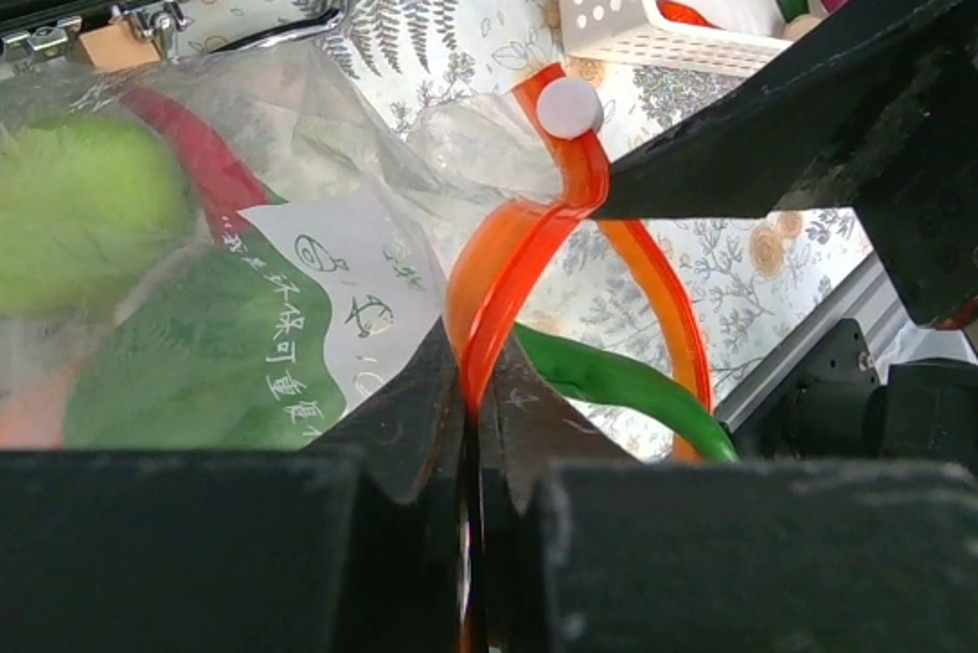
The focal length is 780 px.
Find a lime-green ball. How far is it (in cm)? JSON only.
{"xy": [74, 213], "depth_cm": 25.1}
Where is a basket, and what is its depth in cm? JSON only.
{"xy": [615, 27], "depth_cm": 43.2}
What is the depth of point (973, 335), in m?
0.178
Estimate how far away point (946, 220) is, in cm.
17.5
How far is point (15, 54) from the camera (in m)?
0.288
